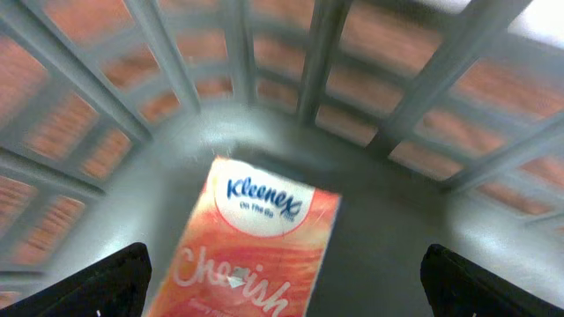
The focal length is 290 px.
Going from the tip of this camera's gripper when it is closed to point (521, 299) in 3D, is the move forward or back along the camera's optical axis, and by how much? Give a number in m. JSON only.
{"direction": "back", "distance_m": 0.035}

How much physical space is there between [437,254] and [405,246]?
4.5 centimetres

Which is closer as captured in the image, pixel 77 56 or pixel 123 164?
pixel 77 56

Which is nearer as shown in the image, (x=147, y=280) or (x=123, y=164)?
(x=147, y=280)

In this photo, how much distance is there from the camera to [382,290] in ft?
0.401

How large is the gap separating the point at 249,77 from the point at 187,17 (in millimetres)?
35

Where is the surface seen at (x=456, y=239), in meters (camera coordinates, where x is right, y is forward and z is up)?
(0.079, 0.129, -0.037)

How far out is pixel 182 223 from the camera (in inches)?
5.03

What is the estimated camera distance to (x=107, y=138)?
113 millimetres

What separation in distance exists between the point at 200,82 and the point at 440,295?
11.9cm

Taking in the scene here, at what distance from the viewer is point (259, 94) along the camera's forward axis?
133 millimetres

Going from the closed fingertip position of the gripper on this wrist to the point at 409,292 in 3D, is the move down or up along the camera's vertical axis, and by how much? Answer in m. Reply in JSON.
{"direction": "down", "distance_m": 0.024}

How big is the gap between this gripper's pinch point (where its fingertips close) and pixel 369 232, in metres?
0.053

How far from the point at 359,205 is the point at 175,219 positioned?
8.4 cm

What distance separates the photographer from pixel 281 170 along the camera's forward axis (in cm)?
13.8

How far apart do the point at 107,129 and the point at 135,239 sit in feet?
0.160

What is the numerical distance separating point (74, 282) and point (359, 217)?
0.106 meters

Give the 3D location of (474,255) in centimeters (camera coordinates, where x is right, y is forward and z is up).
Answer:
(8.6, 12.8, -4.4)

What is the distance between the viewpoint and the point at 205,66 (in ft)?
0.386

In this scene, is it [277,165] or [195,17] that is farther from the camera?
[277,165]

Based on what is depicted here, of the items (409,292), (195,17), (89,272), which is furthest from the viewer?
(409,292)

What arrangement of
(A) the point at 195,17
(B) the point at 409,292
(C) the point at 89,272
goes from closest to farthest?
(C) the point at 89,272
(A) the point at 195,17
(B) the point at 409,292

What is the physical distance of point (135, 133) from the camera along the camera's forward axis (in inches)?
4.86

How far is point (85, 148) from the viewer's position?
107 mm

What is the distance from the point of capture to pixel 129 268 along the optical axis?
0.085m

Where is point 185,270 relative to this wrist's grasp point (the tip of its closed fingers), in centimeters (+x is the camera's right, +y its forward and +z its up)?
(-3.4, 0.6, -0.6)

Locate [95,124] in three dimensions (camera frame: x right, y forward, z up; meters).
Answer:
(-0.070, 0.105, 0.013)
